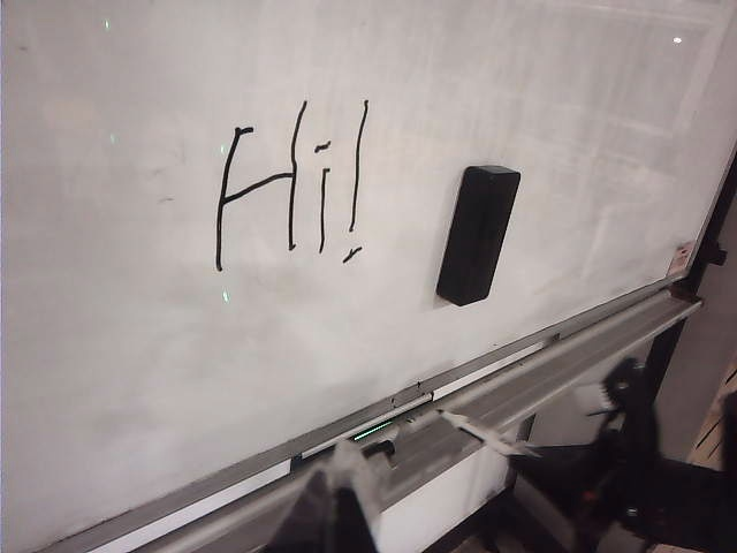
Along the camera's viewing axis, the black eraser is 43.5 cm out.
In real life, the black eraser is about 12.5 cm long.
